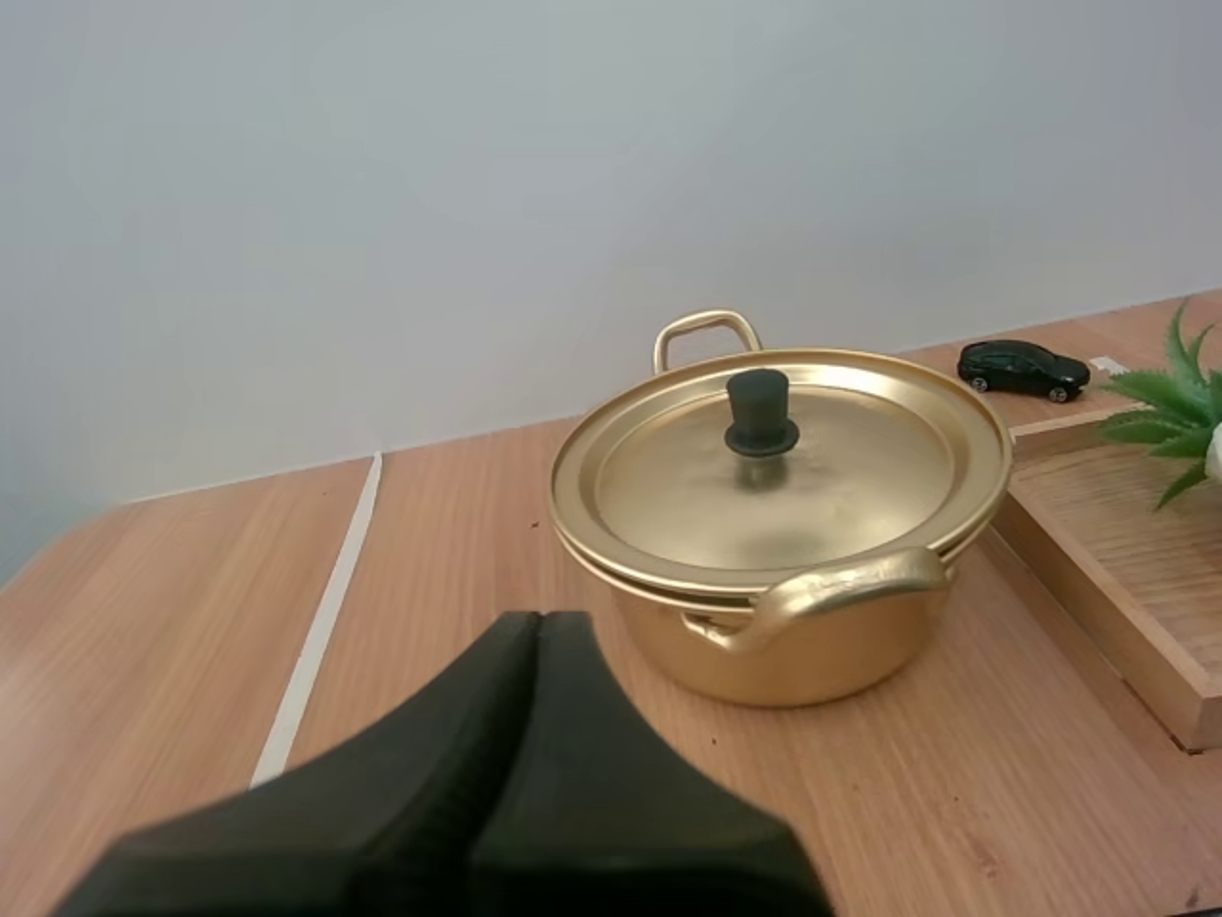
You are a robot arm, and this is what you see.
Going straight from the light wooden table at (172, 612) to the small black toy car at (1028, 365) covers 19 in.
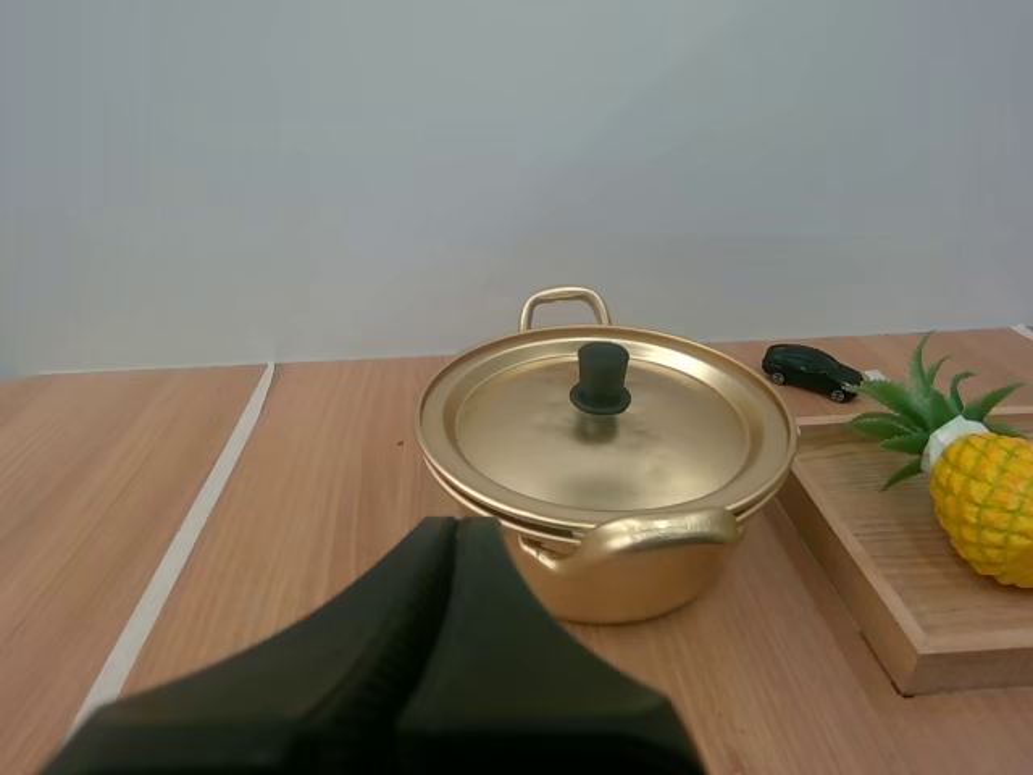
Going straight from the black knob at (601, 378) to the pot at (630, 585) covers 3 in.
